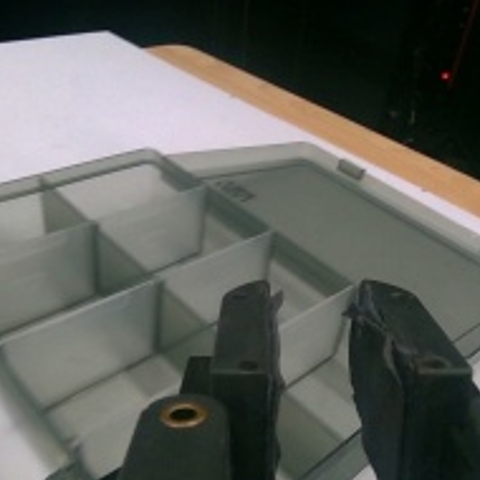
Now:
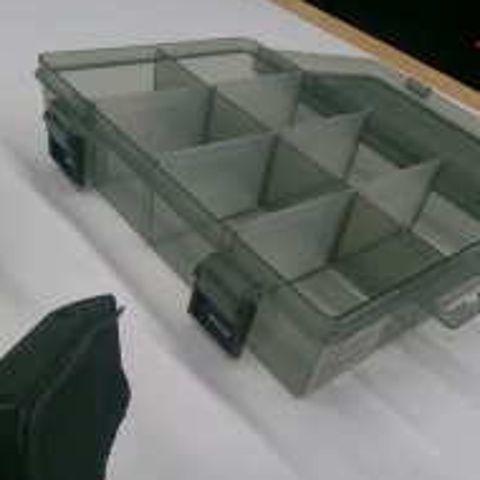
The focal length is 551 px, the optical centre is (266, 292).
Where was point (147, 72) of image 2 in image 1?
[34, 202]
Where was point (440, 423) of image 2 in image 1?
out of view
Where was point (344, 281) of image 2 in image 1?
hidden
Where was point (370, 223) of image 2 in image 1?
hidden
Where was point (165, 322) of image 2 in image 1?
out of view
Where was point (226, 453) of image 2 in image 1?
out of view
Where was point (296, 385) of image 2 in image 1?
out of view
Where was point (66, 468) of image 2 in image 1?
on the gripper
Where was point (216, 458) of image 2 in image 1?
out of view
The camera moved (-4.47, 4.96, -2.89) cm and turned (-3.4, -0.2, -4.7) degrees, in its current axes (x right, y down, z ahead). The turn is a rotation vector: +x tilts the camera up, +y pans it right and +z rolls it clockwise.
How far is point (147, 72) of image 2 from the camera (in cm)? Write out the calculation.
Same point in image 1: (34, 202)
Lens distortion: small
Corrected for the turn = (34, 202) rotated by (3.4, 0.2, 4.7) degrees = (43, 149)
Parallax in x = 43 - 147 = -104 px
Pixels from centre = 43 - 266 = -223 px
Depth = (focal length * move right - pixels from centre * move ahead) / parallax = (551 * (-4.47) - (-223) * (-2.89)) / (-104) = (-2462.97 - 644.47) / (-104) = -3107.44 / (-104) = 29.9 cm
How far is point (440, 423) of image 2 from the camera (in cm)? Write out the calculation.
Same point in image 1: out of view, so can't triangulate
Depth by eye ≈ 19.7 cm
